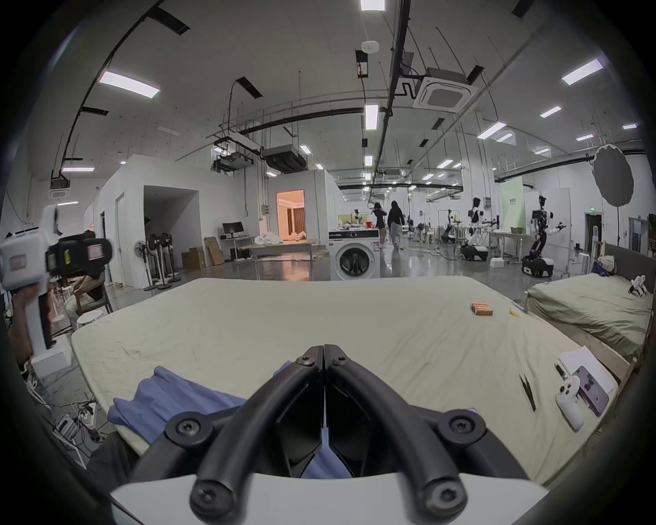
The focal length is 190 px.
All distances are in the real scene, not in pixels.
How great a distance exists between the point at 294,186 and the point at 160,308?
714.5 cm

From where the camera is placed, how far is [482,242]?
407.4 cm

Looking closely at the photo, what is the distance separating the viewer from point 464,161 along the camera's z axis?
5396 mm

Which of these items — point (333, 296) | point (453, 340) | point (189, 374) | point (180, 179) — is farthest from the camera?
point (180, 179)

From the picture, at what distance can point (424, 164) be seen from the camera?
774.5 centimetres

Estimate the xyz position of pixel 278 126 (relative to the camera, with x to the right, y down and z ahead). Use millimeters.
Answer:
(-2051, -5649, 6606)

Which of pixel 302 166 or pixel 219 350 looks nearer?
pixel 219 350

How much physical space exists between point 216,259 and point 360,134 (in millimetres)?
8035

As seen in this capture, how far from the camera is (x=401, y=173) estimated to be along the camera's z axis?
7896mm

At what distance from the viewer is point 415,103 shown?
2694 mm

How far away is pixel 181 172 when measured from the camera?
13.352ft

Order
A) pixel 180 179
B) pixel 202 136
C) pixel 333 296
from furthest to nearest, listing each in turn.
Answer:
pixel 202 136, pixel 180 179, pixel 333 296

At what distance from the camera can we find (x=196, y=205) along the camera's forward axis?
4.878 m

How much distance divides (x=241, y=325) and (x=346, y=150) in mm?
9854

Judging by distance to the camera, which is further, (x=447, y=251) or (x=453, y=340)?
(x=447, y=251)

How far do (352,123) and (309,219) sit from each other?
15.119 ft

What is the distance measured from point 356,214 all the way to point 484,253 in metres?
4.947

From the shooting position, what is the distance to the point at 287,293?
1.013 m

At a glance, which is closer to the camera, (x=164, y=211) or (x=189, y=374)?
(x=189, y=374)

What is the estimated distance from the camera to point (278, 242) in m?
2.488

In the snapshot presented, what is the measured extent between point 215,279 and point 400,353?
4.551ft

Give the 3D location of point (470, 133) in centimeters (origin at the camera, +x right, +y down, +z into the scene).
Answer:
(527.9, -480.1, 483.1)

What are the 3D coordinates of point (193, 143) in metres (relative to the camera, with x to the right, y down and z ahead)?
(-5.901, -5.217, 6.082)
